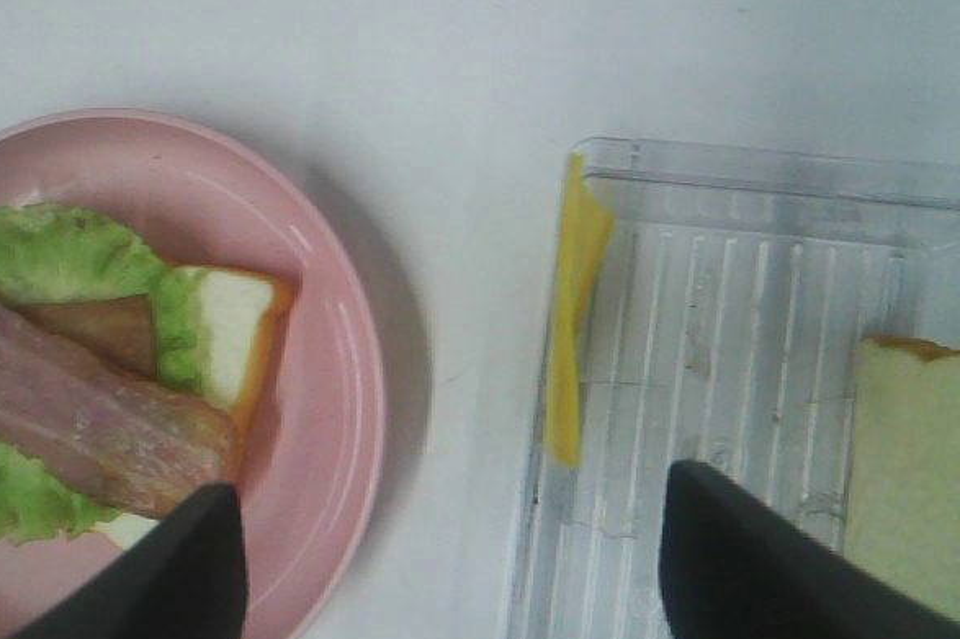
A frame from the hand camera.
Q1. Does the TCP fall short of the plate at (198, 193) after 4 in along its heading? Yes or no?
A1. yes

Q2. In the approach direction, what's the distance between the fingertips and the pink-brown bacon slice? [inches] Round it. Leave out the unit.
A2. 6

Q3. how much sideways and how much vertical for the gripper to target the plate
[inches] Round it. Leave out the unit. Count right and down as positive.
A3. [-3, +0]

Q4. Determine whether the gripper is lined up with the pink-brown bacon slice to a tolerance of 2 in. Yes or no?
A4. no

